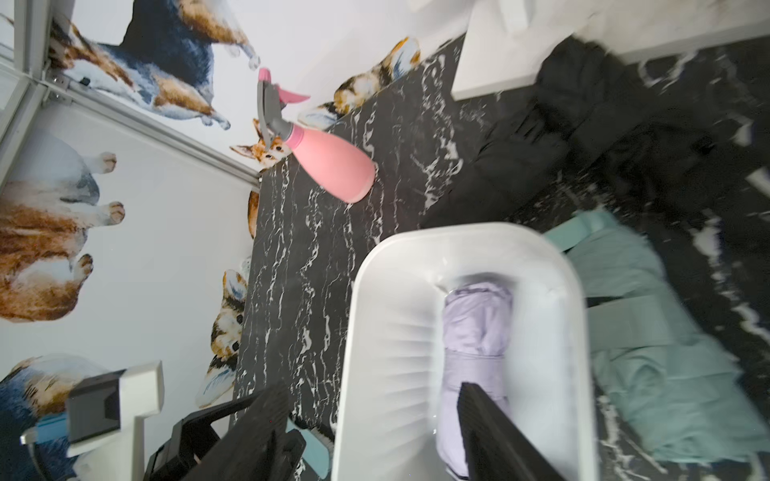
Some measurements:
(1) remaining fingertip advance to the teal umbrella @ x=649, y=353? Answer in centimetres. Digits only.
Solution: 6.6
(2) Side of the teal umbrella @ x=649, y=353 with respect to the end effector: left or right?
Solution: right
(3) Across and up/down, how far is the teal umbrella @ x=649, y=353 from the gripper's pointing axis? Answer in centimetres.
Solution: right by 17.8, down by 4.9
